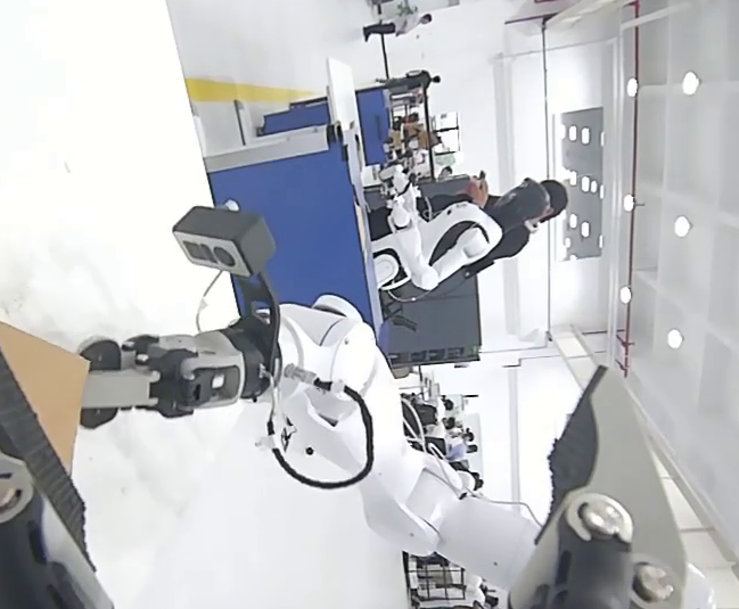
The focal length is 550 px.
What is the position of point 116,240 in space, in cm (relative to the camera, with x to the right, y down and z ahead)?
(-23.4, -6.0, 48.7)

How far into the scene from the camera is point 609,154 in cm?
772.5

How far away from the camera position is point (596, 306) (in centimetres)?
797.1

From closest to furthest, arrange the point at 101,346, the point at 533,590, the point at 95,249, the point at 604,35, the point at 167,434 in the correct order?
the point at 533,590, the point at 101,346, the point at 95,249, the point at 167,434, the point at 604,35

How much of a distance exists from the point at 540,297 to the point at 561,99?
8.602ft

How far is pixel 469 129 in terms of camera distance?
302.72 inches

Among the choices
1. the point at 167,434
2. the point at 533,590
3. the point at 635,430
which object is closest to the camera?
the point at 533,590

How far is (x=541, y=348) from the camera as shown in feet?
24.712

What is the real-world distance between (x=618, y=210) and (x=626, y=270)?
834 millimetres

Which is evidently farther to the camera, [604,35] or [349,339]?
[604,35]

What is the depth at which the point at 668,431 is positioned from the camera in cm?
780.9

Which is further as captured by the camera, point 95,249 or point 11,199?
point 95,249

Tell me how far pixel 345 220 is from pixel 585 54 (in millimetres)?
7575

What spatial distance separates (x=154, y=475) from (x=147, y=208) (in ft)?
0.892

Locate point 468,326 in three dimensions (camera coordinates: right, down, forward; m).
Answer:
(0.967, 0.221, 5.525)

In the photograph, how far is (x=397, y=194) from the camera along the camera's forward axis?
8.040ft

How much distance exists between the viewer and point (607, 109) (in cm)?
767.1

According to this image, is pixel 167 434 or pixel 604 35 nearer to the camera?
pixel 167 434

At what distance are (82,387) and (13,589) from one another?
0.268m

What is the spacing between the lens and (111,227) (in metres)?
0.482

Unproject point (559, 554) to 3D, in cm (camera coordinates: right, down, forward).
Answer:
(2.8, 3.6, 7.9)

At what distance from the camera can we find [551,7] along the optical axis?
7.578 meters

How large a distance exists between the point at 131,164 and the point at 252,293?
0.741 ft
